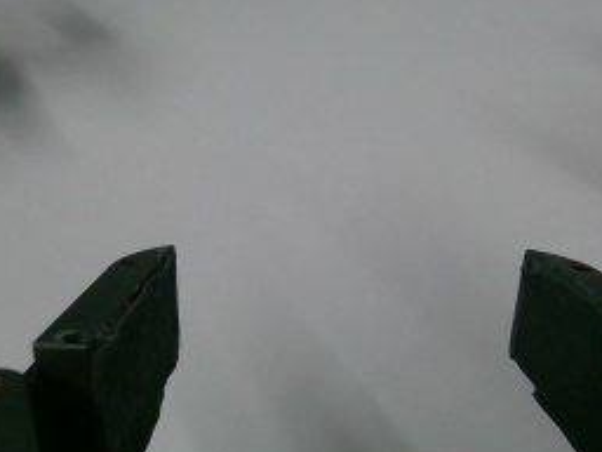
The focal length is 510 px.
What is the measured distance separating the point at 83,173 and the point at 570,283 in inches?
8.55

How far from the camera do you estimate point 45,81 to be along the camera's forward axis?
304mm

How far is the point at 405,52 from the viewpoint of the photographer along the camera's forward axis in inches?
10.39

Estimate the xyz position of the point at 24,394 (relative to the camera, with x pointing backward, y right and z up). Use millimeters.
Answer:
(-62, -34, -21)

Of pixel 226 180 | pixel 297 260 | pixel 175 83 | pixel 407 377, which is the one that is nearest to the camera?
pixel 407 377

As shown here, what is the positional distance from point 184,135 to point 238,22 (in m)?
0.106

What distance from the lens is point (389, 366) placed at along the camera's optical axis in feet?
0.504

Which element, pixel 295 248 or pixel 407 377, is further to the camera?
pixel 295 248

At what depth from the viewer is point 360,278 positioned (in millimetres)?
176

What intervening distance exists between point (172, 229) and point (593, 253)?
0.502 ft

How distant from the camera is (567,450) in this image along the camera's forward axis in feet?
0.429

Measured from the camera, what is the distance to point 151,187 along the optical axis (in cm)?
22.5

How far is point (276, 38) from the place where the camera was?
0.963 ft

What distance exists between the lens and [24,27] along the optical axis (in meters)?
0.359

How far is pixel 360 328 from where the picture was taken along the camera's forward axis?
0.164m

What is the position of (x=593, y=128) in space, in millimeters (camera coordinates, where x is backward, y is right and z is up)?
(-208, 118, 39)

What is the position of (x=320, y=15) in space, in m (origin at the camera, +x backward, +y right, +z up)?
(-0.303, 0.012, 0.123)

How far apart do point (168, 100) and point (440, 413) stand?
0.206m

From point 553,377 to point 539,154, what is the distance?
0.458ft

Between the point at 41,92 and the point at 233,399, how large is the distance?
0.759 feet

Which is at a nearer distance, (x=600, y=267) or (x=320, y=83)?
(x=600, y=267)

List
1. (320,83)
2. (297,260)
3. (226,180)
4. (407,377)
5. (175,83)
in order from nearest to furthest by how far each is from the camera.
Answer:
(407,377), (297,260), (226,180), (320,83), (175,83)
